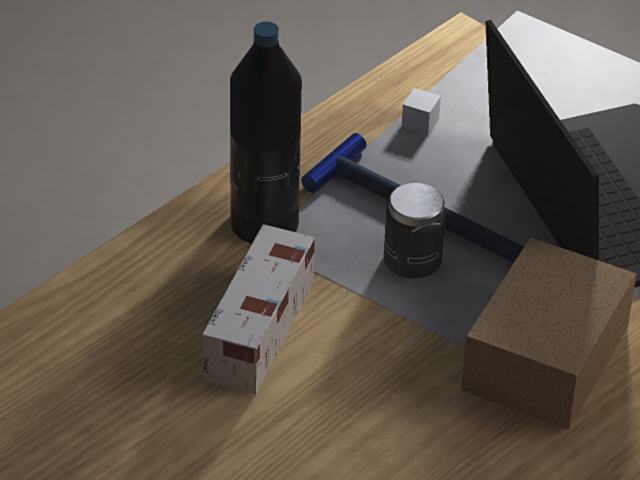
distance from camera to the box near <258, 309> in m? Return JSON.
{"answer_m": 2.67}

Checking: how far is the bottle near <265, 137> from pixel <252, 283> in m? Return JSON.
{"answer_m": 0.18}

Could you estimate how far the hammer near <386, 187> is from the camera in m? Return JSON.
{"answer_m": 2.92}

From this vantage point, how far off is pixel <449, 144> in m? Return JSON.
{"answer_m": 3.02}

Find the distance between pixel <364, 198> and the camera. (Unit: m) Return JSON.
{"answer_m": 2.94}

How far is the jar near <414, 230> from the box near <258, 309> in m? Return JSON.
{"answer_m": 0.23}

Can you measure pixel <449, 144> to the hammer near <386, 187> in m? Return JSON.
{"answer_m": 0.15}

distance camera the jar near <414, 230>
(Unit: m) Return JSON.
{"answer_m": 2.77}

